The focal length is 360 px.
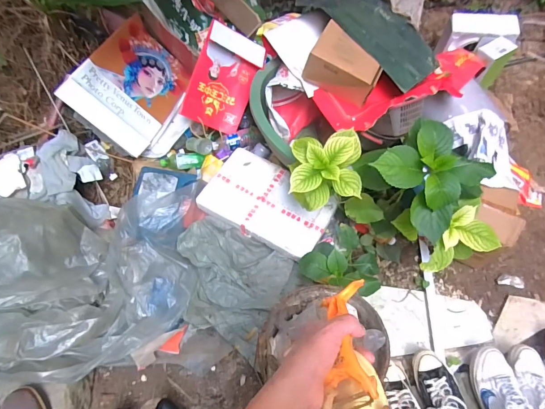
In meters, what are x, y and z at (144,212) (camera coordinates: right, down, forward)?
(-0.430, 0.028, 1.197)

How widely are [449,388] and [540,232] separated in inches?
27.06

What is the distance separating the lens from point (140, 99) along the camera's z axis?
134.8 cm

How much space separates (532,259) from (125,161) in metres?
1.524

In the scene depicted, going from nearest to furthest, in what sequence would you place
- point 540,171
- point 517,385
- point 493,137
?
point 517,385, point 493,137, point 540,171

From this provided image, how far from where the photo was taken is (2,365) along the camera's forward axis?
0.986m

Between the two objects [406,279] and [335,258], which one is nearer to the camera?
[335,258]

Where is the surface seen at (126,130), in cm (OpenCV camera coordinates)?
(-54.0, -27.4, 131.6)

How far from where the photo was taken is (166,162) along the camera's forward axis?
4.590ft

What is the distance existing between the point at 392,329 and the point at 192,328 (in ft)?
2.069

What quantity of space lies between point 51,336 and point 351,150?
3.201 ft

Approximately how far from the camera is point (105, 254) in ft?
3.934

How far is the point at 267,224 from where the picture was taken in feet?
3.928

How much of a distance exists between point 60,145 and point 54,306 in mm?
552

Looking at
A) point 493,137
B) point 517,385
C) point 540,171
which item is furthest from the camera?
point 540,171

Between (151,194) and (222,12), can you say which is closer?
(151,194)

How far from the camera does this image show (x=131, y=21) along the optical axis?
1.339 m

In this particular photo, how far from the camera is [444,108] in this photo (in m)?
1.263

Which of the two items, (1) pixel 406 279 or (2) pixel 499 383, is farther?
(1) pixel 406 279

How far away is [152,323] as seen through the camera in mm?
1112

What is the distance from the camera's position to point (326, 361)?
35.8cm

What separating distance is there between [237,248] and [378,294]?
0.497 m

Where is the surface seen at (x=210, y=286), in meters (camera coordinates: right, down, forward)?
(-0.201, 0.268, 1.159)
